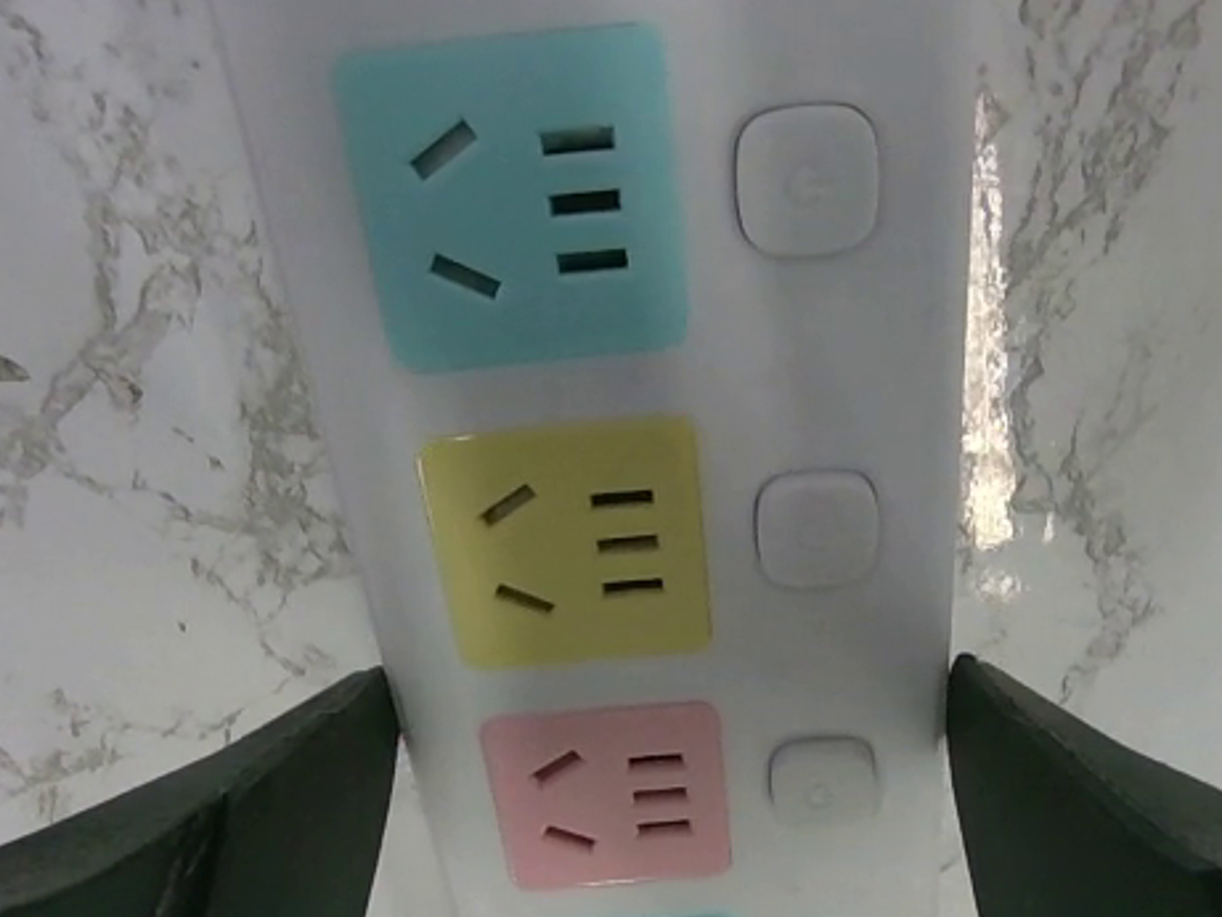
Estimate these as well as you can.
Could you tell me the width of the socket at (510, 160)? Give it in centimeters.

3.3 cm.

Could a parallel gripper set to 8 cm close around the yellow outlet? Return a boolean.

True

